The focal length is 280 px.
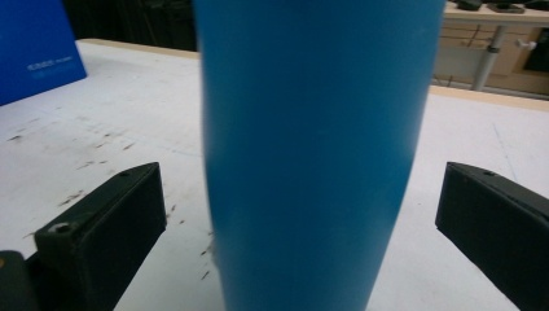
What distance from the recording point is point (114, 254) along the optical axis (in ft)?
0.216

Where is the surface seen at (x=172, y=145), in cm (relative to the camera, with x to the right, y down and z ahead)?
(-8.1, -0.7, 22.4)

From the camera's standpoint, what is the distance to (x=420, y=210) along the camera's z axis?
16.5cm

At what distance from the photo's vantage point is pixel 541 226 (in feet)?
0.197

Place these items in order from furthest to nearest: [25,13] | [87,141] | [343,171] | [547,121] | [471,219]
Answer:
[25,13], [547,121], [87,141], [471,219], [343,171]

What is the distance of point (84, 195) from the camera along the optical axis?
0.178 m

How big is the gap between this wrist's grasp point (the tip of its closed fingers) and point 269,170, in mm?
65

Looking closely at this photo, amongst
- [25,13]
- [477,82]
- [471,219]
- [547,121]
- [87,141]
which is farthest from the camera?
[477,82]

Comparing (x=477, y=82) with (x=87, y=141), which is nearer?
(x=87, y=141)

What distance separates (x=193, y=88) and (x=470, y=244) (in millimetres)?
303

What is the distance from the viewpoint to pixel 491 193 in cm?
7.2

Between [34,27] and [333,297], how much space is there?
1.279 ft

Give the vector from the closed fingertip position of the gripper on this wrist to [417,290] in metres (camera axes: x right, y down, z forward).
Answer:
(0.055, 0.054, 0.013)

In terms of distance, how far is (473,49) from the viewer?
1201 millimetres

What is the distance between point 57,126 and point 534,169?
1.257 feet

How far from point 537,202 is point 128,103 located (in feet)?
1.038

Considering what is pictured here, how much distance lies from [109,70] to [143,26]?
1.545 meters

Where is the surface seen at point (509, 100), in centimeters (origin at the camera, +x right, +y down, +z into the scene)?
(24.2, -5.6, 28.7)

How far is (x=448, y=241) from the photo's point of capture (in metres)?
0.147

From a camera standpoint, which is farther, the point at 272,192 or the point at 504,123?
the point at 504,123

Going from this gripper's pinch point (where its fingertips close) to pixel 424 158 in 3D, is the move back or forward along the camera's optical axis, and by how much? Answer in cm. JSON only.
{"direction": "forward", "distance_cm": 9.5}

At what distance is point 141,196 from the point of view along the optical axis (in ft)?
0.256

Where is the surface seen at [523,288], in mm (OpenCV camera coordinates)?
(57, 30, 64)

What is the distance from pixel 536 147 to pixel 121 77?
43.5 cm

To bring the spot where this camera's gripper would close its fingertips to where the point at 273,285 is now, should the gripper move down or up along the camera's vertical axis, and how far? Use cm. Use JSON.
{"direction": "down", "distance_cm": 2.2}

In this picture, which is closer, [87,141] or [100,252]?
[100,252]

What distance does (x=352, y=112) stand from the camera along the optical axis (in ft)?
0.137
